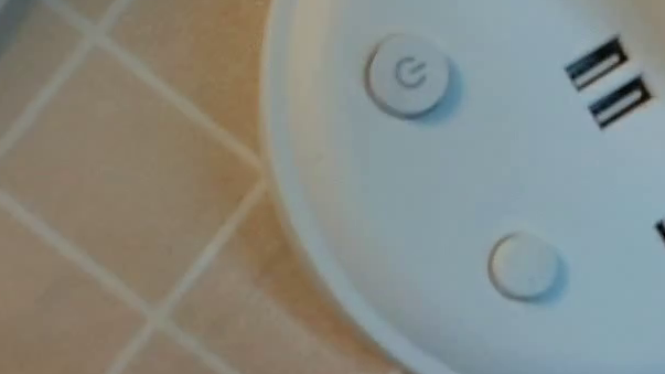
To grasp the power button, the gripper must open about 15 mm.
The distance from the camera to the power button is 178 mm.
